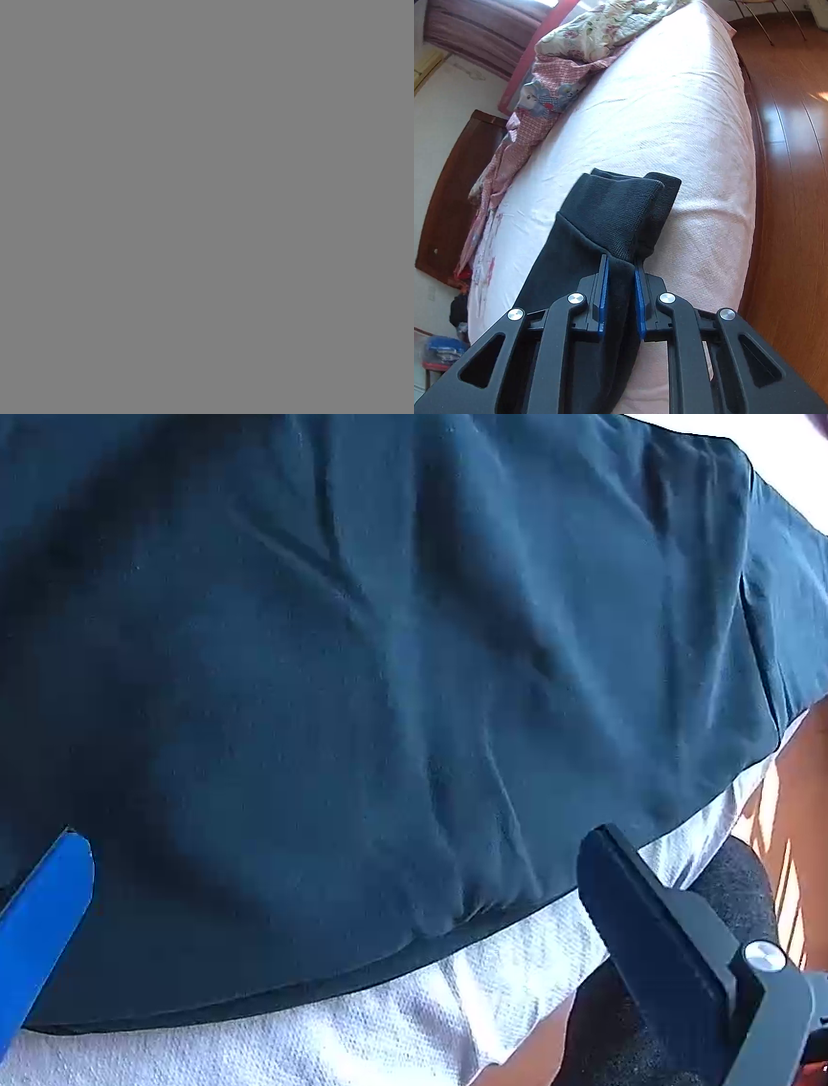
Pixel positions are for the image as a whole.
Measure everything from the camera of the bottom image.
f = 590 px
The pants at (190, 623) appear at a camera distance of 6 in.
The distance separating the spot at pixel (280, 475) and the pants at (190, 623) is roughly 2 in.
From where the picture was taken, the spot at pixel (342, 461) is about 7 in away.
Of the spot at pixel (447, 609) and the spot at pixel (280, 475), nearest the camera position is the spot at pixel (280, 475).
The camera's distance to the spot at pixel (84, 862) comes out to 4 in.
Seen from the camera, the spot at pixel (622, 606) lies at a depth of 10 in.
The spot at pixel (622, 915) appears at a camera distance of 4 in.
